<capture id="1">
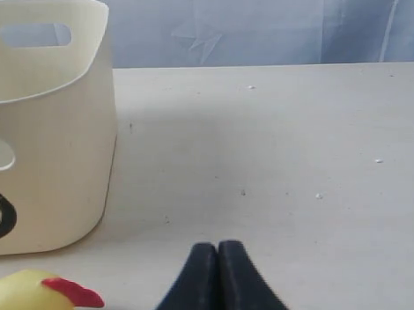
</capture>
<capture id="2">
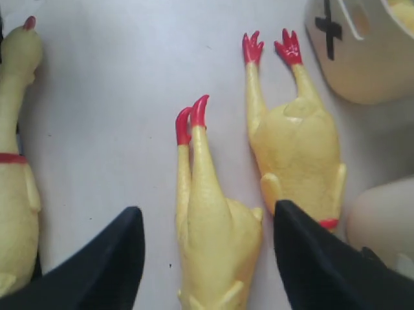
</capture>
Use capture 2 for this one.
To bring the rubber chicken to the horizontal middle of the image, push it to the left.
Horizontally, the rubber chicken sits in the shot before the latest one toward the left.
